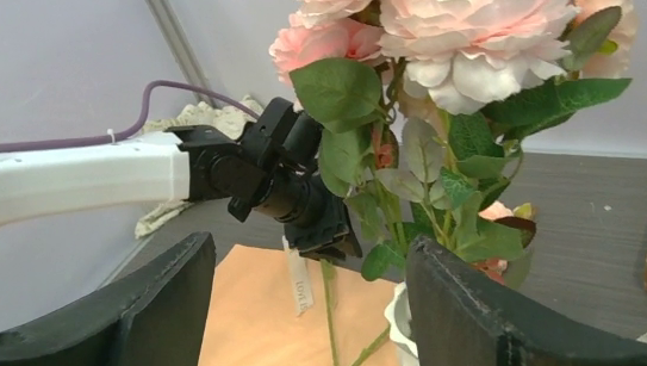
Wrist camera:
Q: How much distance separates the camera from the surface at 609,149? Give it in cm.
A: Approximately 74.1cm
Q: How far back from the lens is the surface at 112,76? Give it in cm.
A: Approximately 93.6cm
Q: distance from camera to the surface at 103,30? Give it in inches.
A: Approximately 35.9in
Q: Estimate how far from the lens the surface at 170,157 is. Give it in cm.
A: Approximately 46.1cm
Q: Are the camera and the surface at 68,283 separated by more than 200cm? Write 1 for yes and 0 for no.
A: 0
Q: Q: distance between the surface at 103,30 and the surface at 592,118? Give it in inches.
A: Approximately 32.2in
